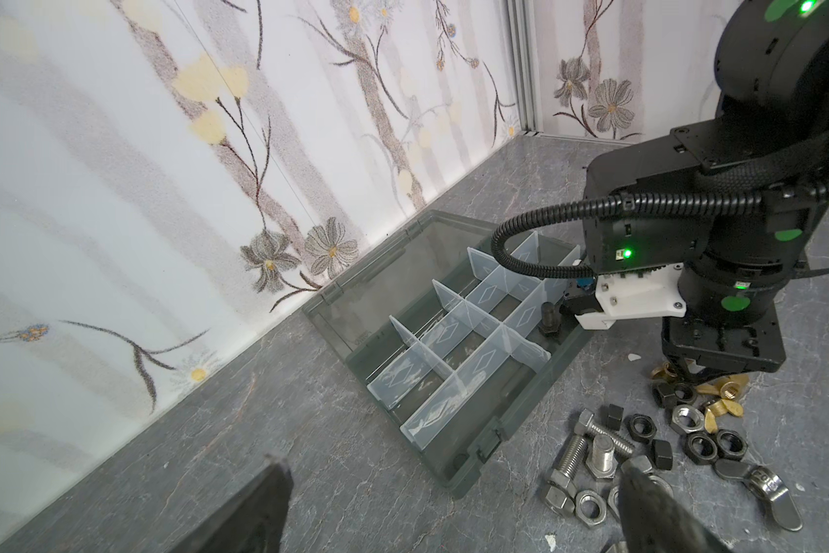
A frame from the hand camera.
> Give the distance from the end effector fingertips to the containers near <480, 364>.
Around 0.269 meters
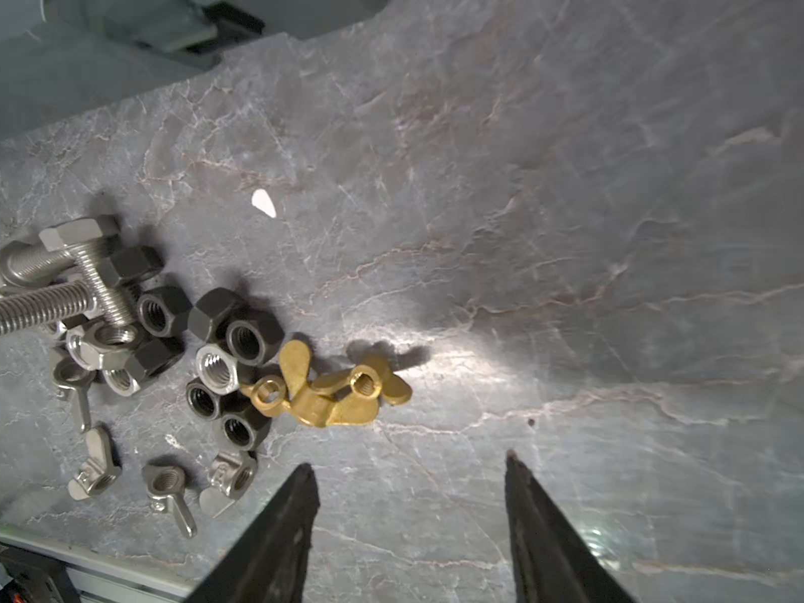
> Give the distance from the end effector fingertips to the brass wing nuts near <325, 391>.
Around 0.055 meters
